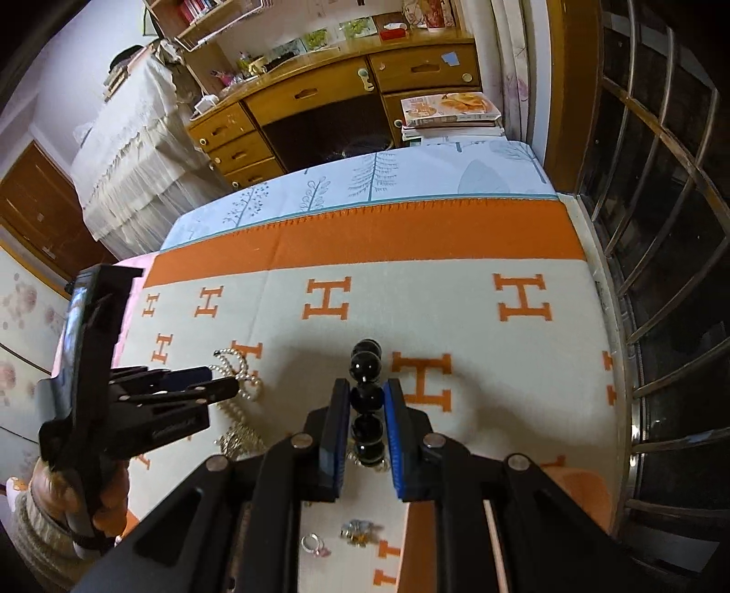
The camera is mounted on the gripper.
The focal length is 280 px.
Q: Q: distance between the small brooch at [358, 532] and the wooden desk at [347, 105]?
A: around 44.9 in
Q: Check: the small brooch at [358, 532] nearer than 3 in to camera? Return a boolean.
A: false
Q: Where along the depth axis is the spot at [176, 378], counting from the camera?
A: around 7.9 in
